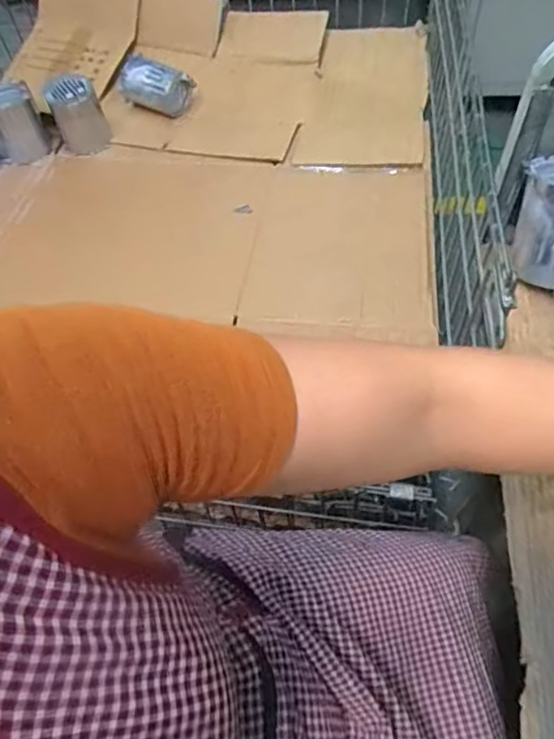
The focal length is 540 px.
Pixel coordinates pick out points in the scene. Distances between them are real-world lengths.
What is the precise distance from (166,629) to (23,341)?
0.499 feet

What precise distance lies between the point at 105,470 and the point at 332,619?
0.402 meters

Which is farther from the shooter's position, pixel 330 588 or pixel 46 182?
pixel 46 182

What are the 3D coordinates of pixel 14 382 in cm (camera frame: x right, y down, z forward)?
(-9.6, 0.4, 20.2)

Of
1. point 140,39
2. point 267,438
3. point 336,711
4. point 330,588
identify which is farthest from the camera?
point 140,39

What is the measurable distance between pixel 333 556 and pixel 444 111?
0.831 m

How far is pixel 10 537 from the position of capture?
0.199m

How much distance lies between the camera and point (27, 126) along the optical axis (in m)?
0.997

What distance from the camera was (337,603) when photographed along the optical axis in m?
0.558

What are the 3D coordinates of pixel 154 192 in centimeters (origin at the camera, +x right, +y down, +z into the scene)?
(-24.6, -35.7, 107.8)

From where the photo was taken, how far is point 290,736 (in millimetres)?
427

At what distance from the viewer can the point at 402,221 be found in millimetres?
846

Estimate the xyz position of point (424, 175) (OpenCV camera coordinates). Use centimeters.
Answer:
(25.8, -33.9, 92.7)

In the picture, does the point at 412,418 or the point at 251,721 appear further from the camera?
the point at 251,721

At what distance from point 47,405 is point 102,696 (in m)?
0.123

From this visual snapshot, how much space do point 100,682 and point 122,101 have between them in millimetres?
1145

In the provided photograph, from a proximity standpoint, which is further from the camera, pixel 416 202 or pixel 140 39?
pixel 140 39

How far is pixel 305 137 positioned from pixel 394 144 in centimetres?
16.9

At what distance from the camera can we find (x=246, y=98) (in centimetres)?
115.3

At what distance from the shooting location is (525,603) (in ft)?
1.381

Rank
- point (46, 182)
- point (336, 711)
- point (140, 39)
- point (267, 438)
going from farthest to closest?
1. point (140, 39)
2. point (46, 182)
3. point (336, 711)
4. point (267, 438)

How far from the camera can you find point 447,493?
1266 mm

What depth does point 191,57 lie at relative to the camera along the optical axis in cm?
117.3
